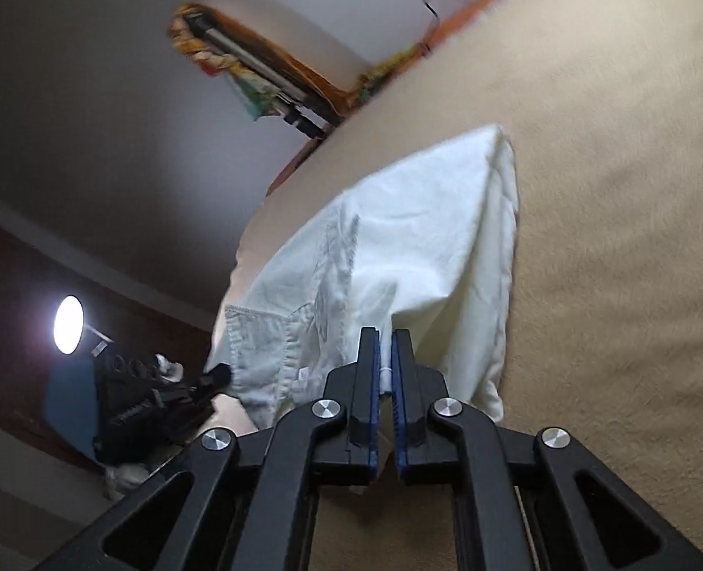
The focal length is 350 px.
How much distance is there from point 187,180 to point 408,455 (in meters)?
0.865

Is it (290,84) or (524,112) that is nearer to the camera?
(524,112)

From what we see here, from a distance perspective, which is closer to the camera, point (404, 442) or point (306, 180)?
point (404, 442)

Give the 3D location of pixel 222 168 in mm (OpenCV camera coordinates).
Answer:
(-294, -257, 723)

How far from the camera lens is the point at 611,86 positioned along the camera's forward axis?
0.495 ft

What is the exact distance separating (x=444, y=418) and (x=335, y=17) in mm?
535

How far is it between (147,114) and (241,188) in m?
0.292

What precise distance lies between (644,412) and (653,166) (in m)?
0.120

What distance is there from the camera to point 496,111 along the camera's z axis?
0.228m

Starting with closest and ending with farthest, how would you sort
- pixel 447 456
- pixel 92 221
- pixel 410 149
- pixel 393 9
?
pixel 447 456 → pixel 410 149 → pixel 393 9 → pixel 92 221

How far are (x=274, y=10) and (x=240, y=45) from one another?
0.243 feet

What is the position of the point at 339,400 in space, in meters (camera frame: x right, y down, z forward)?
(-0.003, 0.030, 0.089)

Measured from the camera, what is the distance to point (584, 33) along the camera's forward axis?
0.572ft

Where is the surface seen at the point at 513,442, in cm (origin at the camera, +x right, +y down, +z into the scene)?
(3.7, 3.8, 7.0)

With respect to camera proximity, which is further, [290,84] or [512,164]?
[290,84]

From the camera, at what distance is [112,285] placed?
1.412m

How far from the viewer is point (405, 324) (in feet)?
0.473

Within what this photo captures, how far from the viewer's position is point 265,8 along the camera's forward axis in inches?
15.47

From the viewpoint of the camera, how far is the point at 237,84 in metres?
0.455

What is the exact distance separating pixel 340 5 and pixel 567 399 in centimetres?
53.1

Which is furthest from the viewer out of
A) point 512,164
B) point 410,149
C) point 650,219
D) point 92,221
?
point 92,221

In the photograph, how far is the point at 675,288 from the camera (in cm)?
10.1

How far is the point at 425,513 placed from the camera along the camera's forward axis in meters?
0.156
